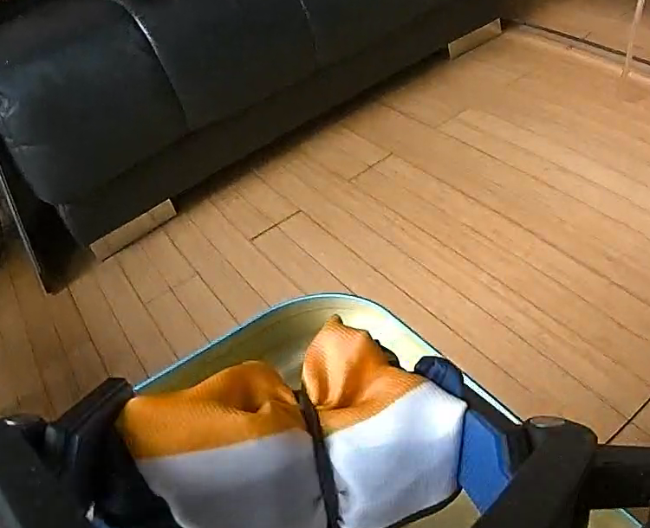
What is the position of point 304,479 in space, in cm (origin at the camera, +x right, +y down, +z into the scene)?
(-0.3, 3.9, 11.4)

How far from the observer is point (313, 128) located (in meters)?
1.118

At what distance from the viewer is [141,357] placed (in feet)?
2.679

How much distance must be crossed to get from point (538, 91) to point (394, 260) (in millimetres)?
453

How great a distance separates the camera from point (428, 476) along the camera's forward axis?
0.118 metres

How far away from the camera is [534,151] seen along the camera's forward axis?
92.6 centimetres

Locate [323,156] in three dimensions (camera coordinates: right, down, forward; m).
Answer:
(-0.001, -0.177, 1.053)

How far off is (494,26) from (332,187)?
1.774ft

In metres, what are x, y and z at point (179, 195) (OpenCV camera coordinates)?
(-0.243, -0.115, 1.065)

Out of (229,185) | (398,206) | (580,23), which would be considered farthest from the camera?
(580,23)

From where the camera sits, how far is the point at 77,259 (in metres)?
1.008

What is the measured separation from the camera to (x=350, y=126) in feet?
3.613

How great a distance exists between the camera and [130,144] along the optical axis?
890mm

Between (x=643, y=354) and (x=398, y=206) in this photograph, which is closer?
(x=643, y=354)

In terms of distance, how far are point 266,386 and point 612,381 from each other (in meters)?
0.589

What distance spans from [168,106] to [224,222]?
0.661 ft

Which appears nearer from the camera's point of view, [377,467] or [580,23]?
[377,467]

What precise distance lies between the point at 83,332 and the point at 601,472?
0.881 meters

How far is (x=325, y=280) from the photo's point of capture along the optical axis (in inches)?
33.14

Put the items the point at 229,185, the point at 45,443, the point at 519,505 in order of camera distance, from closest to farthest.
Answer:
the point at 519,505, the point at 45,443, the point at 229,185

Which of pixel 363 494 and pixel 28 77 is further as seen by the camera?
pixel 28 77

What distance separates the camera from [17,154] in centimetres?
81.4
